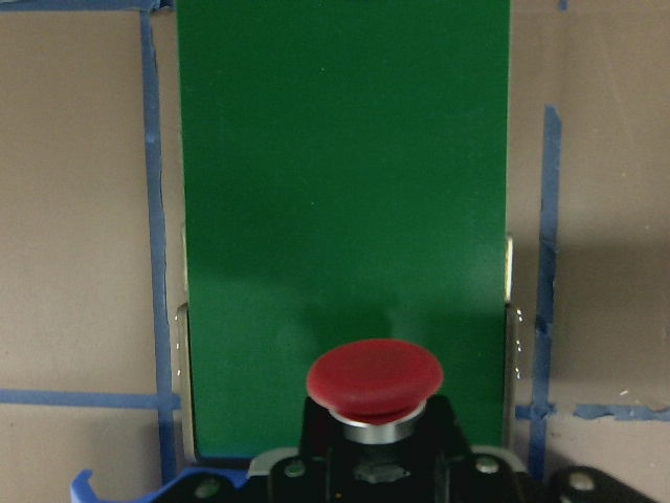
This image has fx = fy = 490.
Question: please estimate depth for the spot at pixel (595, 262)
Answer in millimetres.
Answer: 290

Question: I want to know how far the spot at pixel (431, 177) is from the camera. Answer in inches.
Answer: 8.6

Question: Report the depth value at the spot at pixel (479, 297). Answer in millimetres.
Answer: 224

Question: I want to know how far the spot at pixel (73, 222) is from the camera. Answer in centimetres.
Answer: 30.7

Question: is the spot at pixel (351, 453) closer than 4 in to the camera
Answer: no

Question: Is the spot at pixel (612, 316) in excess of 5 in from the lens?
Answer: yes

